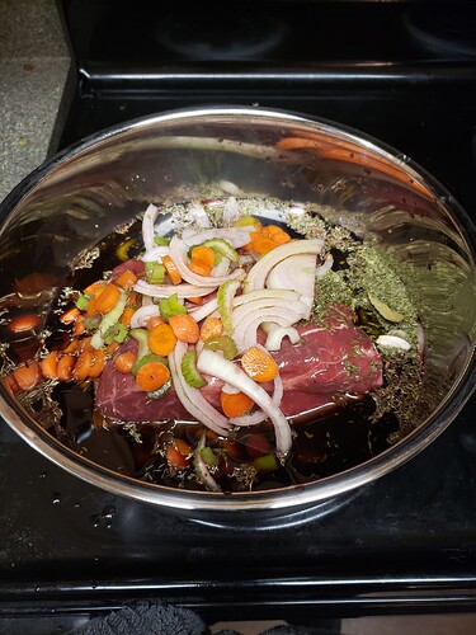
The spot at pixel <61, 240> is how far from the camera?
~0.692 meters
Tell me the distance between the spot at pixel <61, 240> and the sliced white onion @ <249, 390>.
~0.181 meters
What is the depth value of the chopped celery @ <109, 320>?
~0.640 meters
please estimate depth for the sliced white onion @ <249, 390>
~0.595 meters
